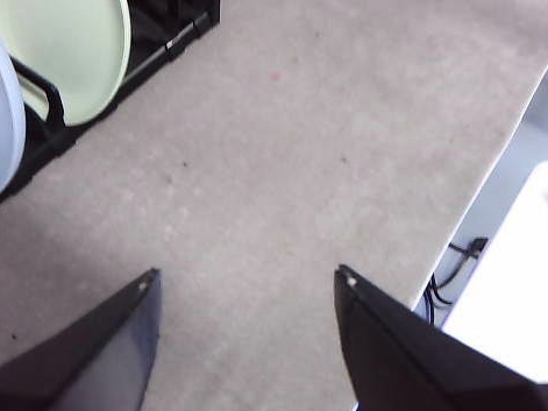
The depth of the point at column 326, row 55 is 62.7 centimeters.
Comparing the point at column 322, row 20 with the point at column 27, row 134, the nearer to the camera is the point at column 27, row 134.
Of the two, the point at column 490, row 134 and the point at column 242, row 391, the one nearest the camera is the point at column 242, row 391.
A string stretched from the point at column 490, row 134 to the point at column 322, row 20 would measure 24.3 centimeters.
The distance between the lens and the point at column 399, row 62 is 63.4 centimeters.
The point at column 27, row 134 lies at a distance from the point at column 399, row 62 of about 42.5 centimeters.
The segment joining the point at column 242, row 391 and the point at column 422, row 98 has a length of 37.9 centimeters.
